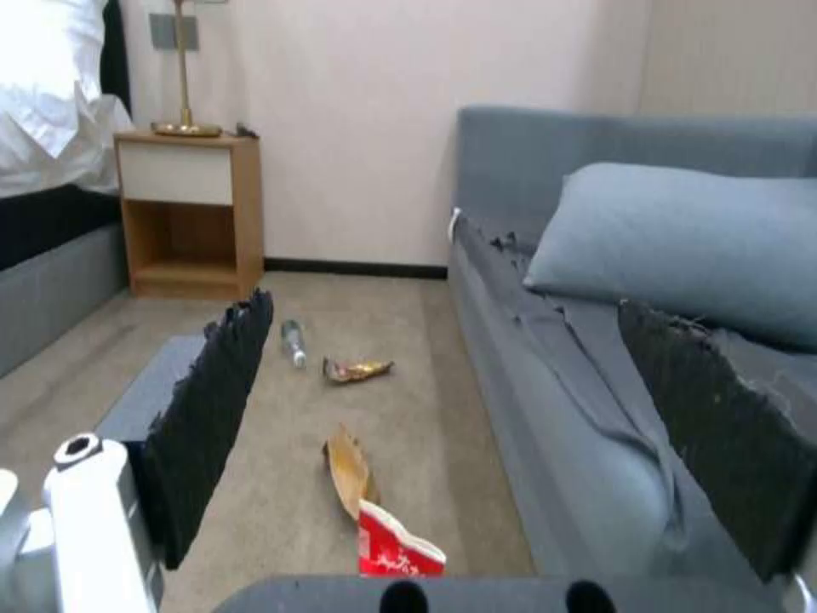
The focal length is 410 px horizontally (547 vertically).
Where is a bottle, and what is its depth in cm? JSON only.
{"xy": [290, 330], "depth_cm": 125.6}
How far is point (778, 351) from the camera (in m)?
0.65
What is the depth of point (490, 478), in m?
0.90
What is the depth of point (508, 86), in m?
1.72
